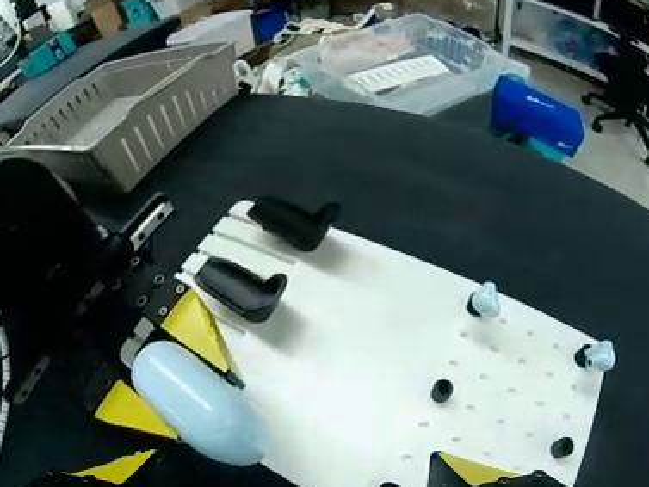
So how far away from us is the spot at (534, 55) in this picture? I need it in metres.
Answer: It's about 2.406m away.
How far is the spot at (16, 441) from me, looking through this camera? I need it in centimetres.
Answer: 18.5cm from the camera.
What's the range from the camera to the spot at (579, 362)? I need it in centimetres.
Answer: I'd estimate 17.5cm.
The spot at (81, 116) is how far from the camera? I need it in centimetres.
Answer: The spot at (81, 116) sits about 53.1cm away.
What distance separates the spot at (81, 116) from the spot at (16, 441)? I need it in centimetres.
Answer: The distance is about 56.2cm.
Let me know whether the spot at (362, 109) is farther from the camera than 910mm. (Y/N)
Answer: N
